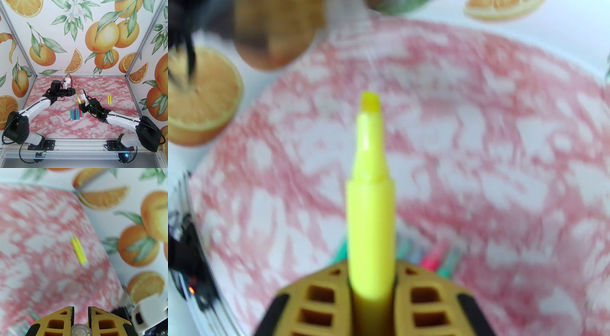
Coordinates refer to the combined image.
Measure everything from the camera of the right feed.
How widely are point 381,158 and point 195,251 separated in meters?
0.434

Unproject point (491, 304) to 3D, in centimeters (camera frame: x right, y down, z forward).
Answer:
(11.0, 13.9, 16.3)

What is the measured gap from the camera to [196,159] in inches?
19.49

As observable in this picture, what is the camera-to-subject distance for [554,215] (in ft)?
0.605

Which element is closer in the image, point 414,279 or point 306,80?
point 414,279

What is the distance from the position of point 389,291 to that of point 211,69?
0.654 metres

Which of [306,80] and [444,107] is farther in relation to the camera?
[306,80]

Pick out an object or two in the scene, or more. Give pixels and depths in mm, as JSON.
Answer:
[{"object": "yellow marker", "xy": [370, 183], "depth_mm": 67}]

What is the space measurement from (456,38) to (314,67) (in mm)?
328

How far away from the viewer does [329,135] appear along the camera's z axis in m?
0.350

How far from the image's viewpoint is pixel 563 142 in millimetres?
221

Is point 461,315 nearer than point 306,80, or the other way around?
point 461,315

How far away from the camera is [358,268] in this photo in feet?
0.218

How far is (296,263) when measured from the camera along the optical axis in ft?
0.815

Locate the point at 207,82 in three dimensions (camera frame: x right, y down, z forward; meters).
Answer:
(-0.450, -0.206, 0.459)

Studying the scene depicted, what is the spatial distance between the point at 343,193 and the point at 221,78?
499 mm

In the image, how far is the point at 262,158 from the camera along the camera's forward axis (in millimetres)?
375

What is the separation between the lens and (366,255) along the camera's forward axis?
66 millimetres
